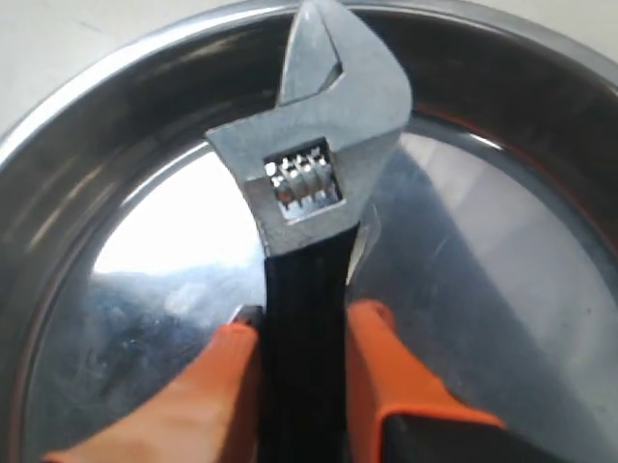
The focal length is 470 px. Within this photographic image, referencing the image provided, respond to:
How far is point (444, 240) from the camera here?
137 mm

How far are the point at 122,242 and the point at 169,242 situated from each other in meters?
0.01

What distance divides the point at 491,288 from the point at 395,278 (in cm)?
2.6

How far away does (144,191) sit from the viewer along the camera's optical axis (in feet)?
0.49

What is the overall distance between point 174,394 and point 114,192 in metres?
0.09

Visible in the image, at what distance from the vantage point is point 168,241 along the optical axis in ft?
0.47

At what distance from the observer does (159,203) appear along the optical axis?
14.8 centimetres

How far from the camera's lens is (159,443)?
0.202ft

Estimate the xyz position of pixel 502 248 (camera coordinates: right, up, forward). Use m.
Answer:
(0.055, -0.010, 0.135)

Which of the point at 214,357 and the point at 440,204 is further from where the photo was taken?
the point at 440,204

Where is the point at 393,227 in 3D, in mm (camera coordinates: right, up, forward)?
(25, -4, 139)

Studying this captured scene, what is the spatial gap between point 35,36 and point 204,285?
4.60 inches

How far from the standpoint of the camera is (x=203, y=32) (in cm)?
12.9

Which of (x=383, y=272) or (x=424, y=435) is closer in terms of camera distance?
(x=424, y=435)

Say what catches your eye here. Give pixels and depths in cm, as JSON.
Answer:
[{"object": "steel bowl", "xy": [502, 241], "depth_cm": 13.5}, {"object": "adjustable wrench", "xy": [319, 146], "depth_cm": 9.4}]

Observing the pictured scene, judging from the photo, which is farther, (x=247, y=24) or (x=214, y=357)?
(x=247, y=24)

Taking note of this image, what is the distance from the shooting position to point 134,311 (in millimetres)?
141

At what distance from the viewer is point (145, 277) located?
14.3cm
